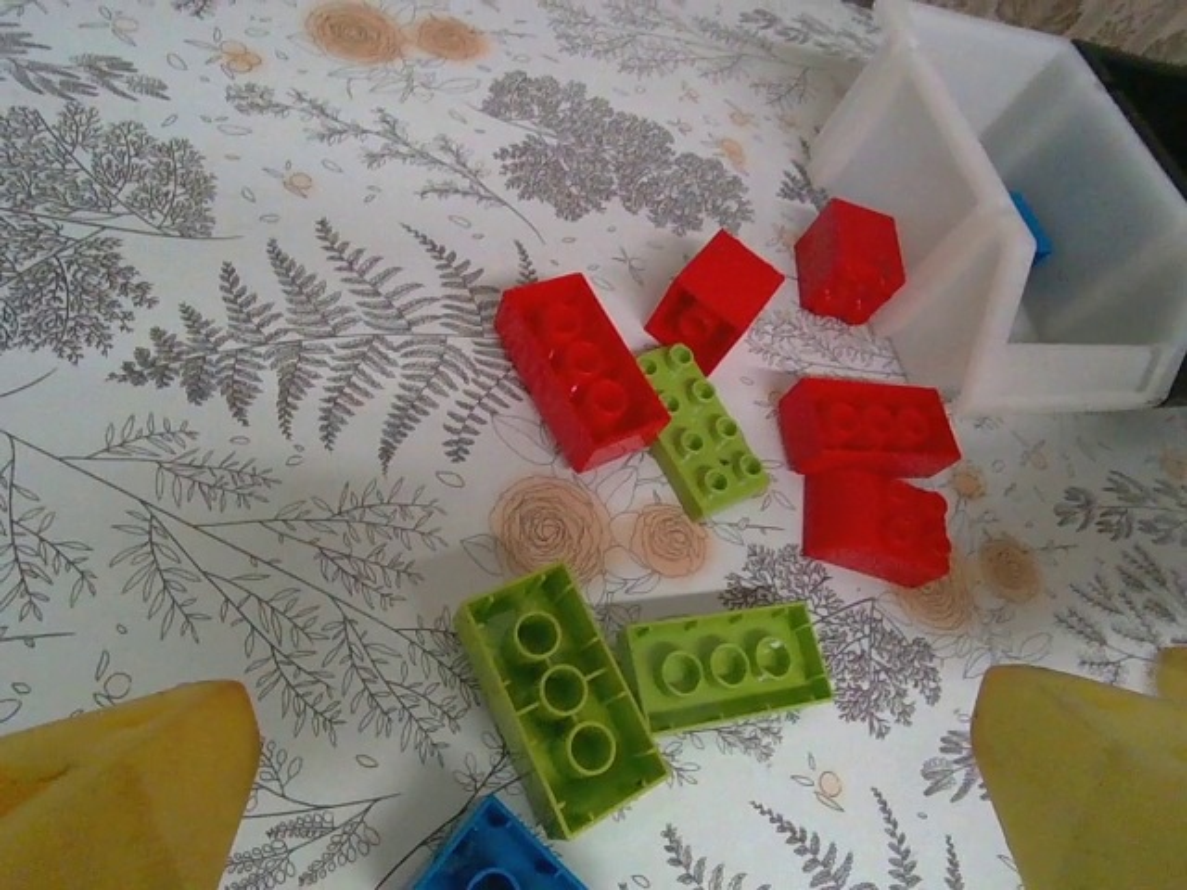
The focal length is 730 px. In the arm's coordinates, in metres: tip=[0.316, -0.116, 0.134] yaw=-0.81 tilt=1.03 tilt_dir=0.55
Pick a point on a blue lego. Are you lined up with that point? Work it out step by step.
Blue lego: pixel (492, 853)
Spot straight below the gripper: (465, 796)
Gap right in the image ~ 0.006 m
Gap up in the image ~ -0.014 m
Image right, in the arm's axes = (cos(yaw), sin(yaw)) = (cos(-0.81), sin(-0.81)) = (0.689, -0.724)
Image up, in the arm's axes = (-sin(yaw), cos(yaw)) = (0.724, 0.689)
Move = gap right * image right + gap up * image up = 0.006 * (0.689, -0.724) + (-0.014) * (0.724, 0.689) = (-0.006, -0.014) m
Target = tip + move = (0.316, -0.116) + (-0.006, -0.014) = (0.310, -0.130) m
Distance to move = sqrt((-0.006)**2 + (-0.014)**2) = 0.015 m
Lined up (within 0.02 m)? 0.015 < 0.02, so yes
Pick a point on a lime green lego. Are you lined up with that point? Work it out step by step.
Lime green lego: pixel (587, 759)
Spot straight below the gripper: (465, 796)
Gap right in the image ~ 0.029 m
Gap up in the image ~ 0.008 m
Image right, in the arm's axes = (cos(yaw), sin(yaw)) = (cos(-0.81), sin(-0.81)) = (0.689, -0.724)
Image up, in the arm's axes = (-sin(yaw), cos(yaw)) = (0.724, 0.689)
Move = gap right * image right + gap up * image up = 0.029 * (0.689, -0.724) + 0.008 * (0.724, 0.689) = (0.026, -0.015) m
Target = tip + move = (0.316, -0.116) + (0.026, -0.015) = (0.342, -0.131) m
Distance to move = sqrt(0.026**2 + (-0.015)**2) = 0.030 m
Lined up (within 0.02 m)? 0.030 >= 0.02, so no
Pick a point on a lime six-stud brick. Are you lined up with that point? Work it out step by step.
Lime six-stud brick: pixel (731, 666)
Spot straight below the gripper: (465, 796)
Gap right in the image ~ 0.078 m
Gap up in the image ~ 0.037 m
Image right, in the arm's axes = (cos(yaw), sin(yaw)) = (cos(-0.81), sin(-0.81)) = (0.689, -0.724)
Image up, in the arm's axes = (-sin(yaw), cos(yaw)) = (0.724, 0.689)
Move = gap right * image right + gap up * image up = 0.078 * (0.689, -0.724) + 0.037 * (0.724, 0.689) = (0.081, -0.031) m
Target = tip + move = (0.316, -0.116) + (0.081, -0.031) = (0.397, -0.147) m
Distance to move = sqrt(0.081**2 + (-0.031)**2) = 0.087 m
Lined up (within 0.02 m)? 0.087 >= 0.02, so no
